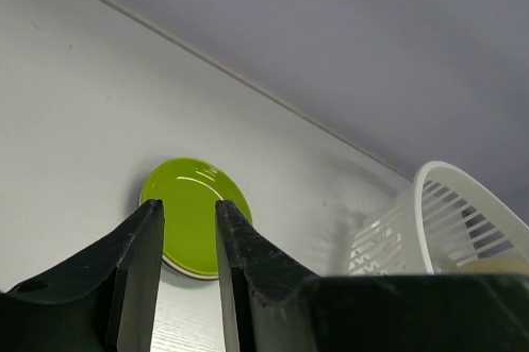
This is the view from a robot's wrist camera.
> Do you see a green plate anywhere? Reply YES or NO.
YES
